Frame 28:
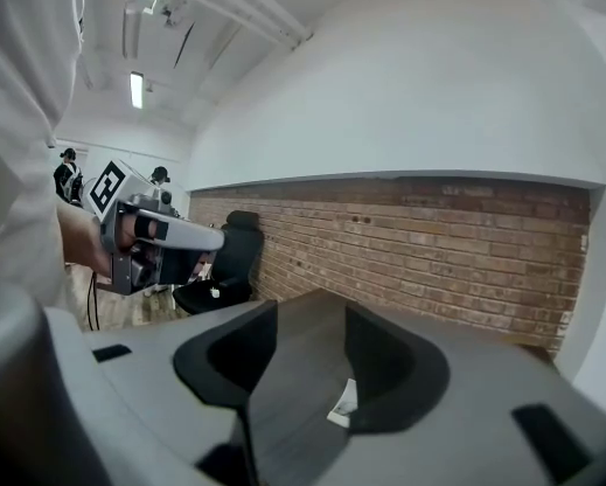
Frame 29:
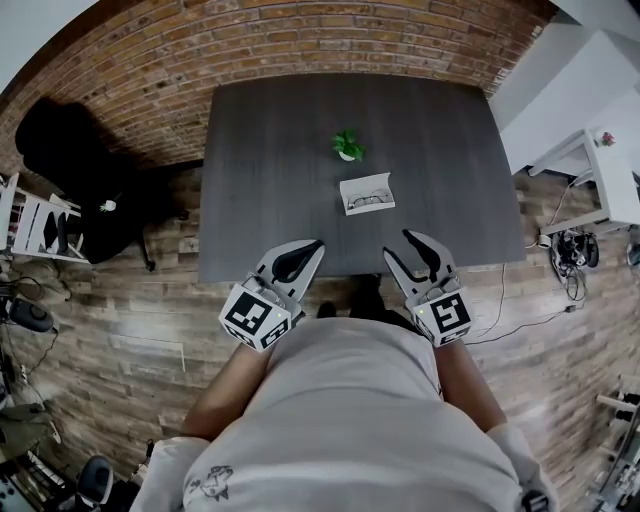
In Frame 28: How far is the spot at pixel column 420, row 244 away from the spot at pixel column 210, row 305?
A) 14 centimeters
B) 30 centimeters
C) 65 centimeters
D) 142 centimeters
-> D
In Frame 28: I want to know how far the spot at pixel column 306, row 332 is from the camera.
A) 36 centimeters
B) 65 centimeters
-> B
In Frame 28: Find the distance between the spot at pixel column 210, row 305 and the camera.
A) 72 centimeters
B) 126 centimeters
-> B
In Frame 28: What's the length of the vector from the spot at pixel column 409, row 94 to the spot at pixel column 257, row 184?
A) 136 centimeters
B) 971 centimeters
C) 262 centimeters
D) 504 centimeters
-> A
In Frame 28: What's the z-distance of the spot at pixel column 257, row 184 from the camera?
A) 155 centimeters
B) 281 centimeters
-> A
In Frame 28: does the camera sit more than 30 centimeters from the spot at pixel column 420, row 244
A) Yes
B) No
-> A
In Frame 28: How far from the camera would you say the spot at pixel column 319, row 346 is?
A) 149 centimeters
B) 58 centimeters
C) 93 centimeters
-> B
